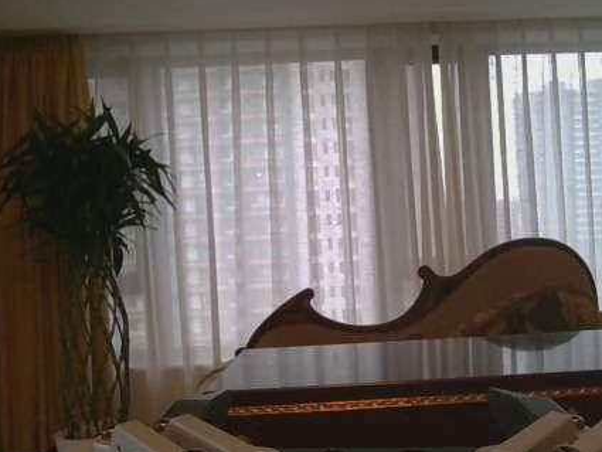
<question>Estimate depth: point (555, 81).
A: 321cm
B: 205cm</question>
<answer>A</answer>
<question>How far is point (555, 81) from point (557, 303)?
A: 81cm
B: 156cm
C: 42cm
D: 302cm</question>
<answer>B</answer>
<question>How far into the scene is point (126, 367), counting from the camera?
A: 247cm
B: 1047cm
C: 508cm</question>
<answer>A</answer>
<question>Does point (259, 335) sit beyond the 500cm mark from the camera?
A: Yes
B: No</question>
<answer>B</answer>
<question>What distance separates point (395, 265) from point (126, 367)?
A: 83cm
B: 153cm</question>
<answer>B</answer>
